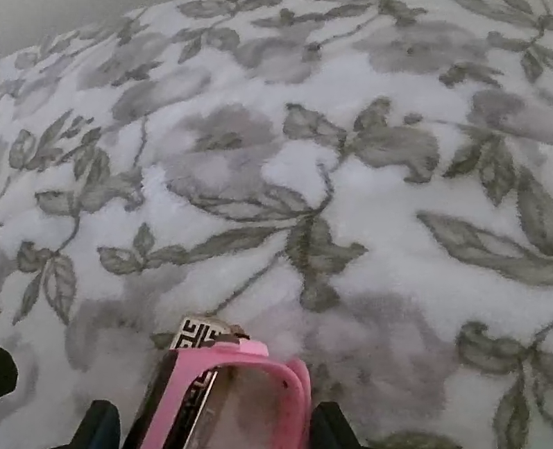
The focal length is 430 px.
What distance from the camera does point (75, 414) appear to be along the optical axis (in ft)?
0.470

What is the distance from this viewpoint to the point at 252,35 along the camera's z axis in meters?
0.266

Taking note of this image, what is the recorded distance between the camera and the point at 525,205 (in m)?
0.148

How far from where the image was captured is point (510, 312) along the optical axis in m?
0.130

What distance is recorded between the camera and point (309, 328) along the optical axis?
5.67 inches

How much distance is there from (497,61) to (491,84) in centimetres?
2.4

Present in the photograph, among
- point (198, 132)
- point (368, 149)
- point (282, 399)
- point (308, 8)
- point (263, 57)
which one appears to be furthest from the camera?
point (308, 8)

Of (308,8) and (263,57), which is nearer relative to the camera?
(263,57)

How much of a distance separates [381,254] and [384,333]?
0.098 ft

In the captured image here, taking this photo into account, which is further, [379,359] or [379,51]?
[379,51]

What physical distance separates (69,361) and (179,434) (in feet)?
0.244

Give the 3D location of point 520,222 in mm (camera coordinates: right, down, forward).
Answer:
(94, -5, 146)

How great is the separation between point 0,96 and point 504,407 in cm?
45.2

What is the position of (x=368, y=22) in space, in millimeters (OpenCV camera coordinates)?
(61, -129, 246)

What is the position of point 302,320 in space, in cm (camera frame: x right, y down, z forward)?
(0.9, 3.3, 14.6)

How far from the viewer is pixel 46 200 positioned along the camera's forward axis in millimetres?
221

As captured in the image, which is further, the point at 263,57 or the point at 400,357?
the point at 263,57

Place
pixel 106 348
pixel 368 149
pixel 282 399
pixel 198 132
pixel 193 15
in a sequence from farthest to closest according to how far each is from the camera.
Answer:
pixel 193 15 > pixel 198 132 > pixel 368 149 > pixel 106 348 > pixel 282 399

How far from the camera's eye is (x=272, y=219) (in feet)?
0.568

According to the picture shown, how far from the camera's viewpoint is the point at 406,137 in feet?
0.589

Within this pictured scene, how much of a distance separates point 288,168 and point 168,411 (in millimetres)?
115

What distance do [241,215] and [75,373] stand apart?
0.316 feet

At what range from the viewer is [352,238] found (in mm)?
160
